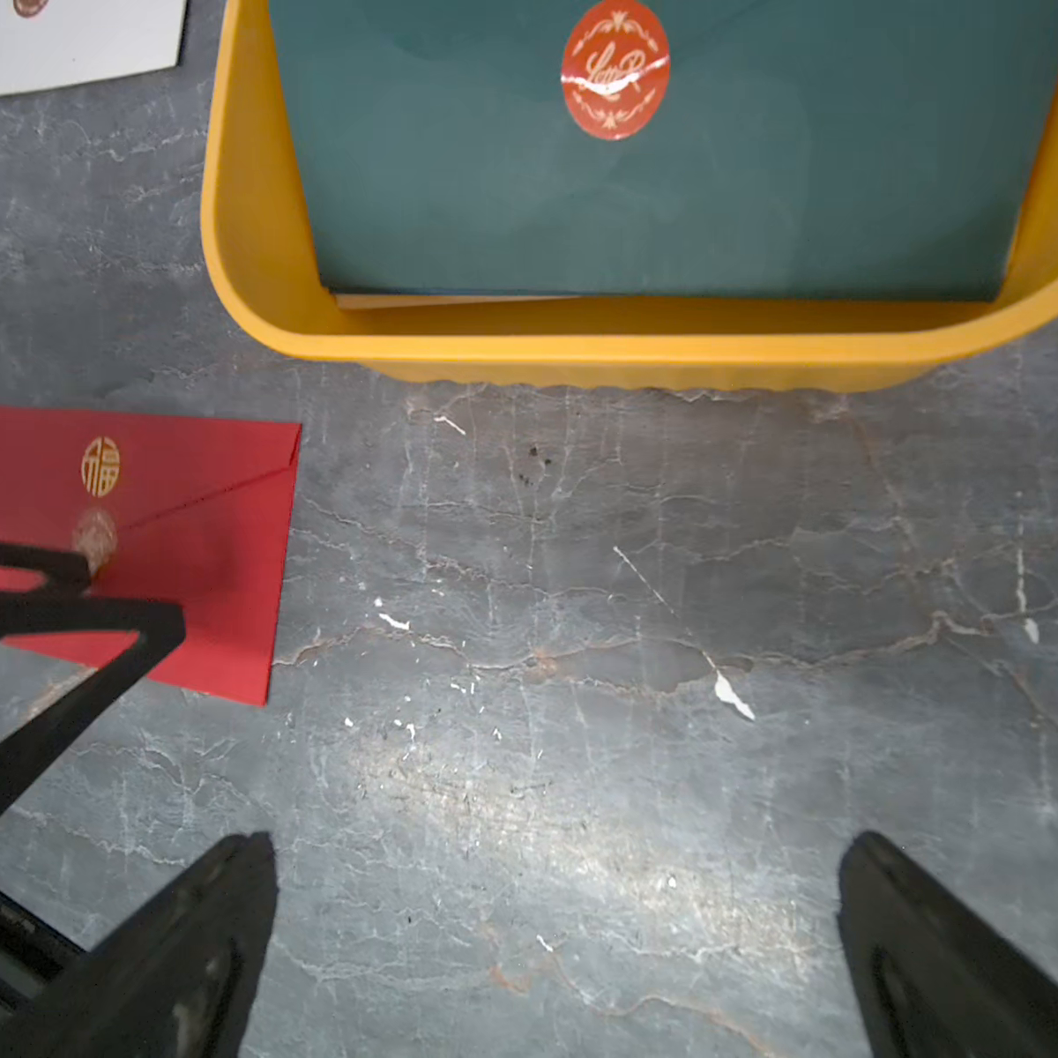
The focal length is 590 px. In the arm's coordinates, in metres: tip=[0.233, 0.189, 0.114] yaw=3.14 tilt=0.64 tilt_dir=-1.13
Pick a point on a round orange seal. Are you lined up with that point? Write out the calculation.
Round orange seal: pixel (614, 75)
Where the gripper would land if lowered vertically: (655, 726)
Error right in the image ~ -0.001 m
Error up in the image ~ 0.176 m
Image right, in the arm's axes = (cos(yaw), sin(yaw)) = (cos(3.14), sin(3.14)) = (-1.000, 0.002)
Image up, in the arm's axes = (-sin(yaw), cos(yaw)) = (-0.002, -1.000)
Move = error right * image right + error up * image up = -0.001 * (-1.000, 0.002) + 0.176 * (-0.002, -1.000) = (0.001, -0.176) m
Target = tip + move = (0.233, 0.189) + (0.001, -0.176) = (0.234, 0.013) m
Length of the move = sqrt(0.001**2 + (-0.176)**2) = 0.176 m
Lined up (within 0.02 m)? 0.176 >= 0.02, so no
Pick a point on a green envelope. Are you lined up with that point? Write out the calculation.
Green envelope: pixel (826, 167)
Where the gripper would land if lowered vertically: (655, 726)
Error right in the image ~ 0.054 m
Error up in the image ~ 0.148 m
Image right, in the arm's axes = (cos(yaw), sin(yaw)) = (cos(3.14), sin(3.14)) = (-1.000, 0.002)
Image up, in the arm's axes = (-sin(yaw), cos(yaw)) = (-0.002, -1.000)
Move = error right * image right + error up * image up = 0.054 * (-1.000, 0.002) + 0.148 * (-0.002, -1.000) = (-0.054, -0.148) m
Target = tip + move = (0.233, 0.189) + (-0.054, -0.148) = (0.179, 0.041) m
Length of the move = sqrt((-0.054)**2 + (-0.148)**2) = 0.158 m
Lined up (within 0.02 m)? 0.158 >= 0.02, so no
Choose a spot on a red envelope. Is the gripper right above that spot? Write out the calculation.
Red envelope: pixel (191, 482)
Where the gripper would land if lowered vertically: (655, 726)
Error right in the image ~ -0.203 m
Error up in the image ~ 0.086 m
Image right, in the arm's axes = (cos(yaw), sin(yaw)) = (cos(3.14), sin(3.14)) = (-1.000, 0.002)
Image up, in the arm's axes = (-sin(yaw), cos(yaw)) = (-0.002, -1.000)
Move = error right * image right + error up * image up = -0.203 * (-1.000, 0.002) + 0.086 * (-0.002, -1.000) = (0.203, -0.086) m
Target = tip + move = (0.233, 0.189) + (0.203, -0.086) = (0.436, 0.103) m
Length of the move = sqrt(0.203**2 + (-0.086)**2) = 0.220 m
Lined up (within 0.02 m)? 0.220 >= 0.02, so no
